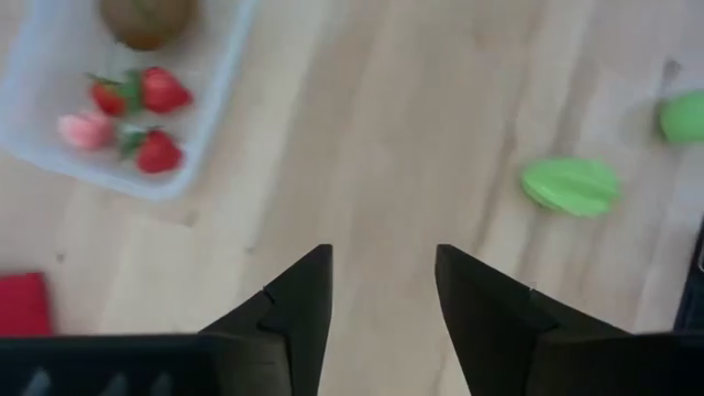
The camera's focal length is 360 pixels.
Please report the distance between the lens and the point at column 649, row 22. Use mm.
343 mm.
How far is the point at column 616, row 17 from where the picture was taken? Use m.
0.338 m.
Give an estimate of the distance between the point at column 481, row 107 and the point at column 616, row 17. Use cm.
16.7 cm.
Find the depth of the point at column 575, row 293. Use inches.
13.3 in.
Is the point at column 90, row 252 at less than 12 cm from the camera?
No.
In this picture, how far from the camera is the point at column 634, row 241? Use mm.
347 mm.
